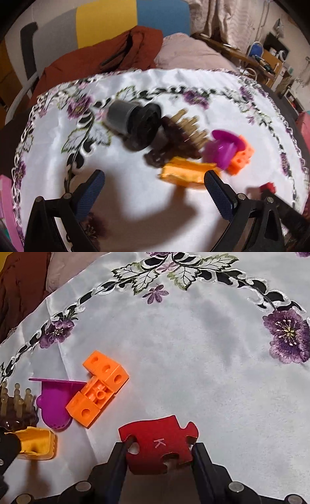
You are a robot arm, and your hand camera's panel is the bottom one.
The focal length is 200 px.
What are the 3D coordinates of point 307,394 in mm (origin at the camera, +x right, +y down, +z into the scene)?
(113, 10, 120)

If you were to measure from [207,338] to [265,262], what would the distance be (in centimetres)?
15.1

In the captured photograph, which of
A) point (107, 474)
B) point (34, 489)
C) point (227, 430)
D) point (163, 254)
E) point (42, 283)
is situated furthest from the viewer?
point (42, 283)

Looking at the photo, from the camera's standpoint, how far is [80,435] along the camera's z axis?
6.55 inches

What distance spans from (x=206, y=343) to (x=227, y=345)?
0.74 inches

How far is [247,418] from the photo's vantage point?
130 millimetres

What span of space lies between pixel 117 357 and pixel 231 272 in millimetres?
164

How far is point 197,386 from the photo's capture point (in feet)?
0.505

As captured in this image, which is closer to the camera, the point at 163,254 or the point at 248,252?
the point at 248,252

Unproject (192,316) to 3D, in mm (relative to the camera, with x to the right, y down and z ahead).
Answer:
(36, -60, 189)

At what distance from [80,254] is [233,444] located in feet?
1.638

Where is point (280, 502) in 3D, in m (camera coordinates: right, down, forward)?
(0.053, 0.051, 0.062)

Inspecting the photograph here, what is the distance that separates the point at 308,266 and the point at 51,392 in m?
0.331

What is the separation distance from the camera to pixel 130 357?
0.188 meters

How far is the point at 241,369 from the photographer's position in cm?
14.8

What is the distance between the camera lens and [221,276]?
0.206 m

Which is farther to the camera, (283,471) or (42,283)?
(42,283)

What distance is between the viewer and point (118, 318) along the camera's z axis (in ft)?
0.724

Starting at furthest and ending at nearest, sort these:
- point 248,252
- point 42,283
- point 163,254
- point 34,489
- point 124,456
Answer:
point 42,283, point 163,254, point 248,252, point 34,489, point 124,456

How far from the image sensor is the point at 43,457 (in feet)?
0.517

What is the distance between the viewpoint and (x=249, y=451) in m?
0.118

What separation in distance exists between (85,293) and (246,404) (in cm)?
26.5

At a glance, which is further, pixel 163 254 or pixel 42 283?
pixel 42 283
